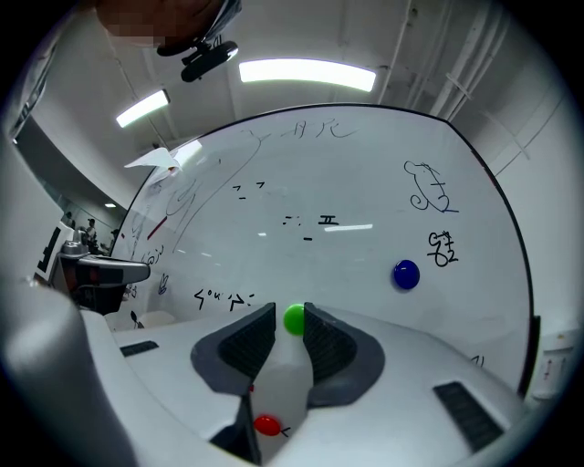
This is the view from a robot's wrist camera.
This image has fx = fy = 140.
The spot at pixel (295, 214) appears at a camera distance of 17 cm.
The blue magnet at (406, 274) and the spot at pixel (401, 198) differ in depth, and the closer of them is the blue magnet at (406, 274).
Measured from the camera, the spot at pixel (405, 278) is 11 cm away.
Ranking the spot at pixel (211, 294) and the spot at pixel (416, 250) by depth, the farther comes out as the spot at pixel (211, 294).
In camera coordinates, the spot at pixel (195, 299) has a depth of 15 cm.
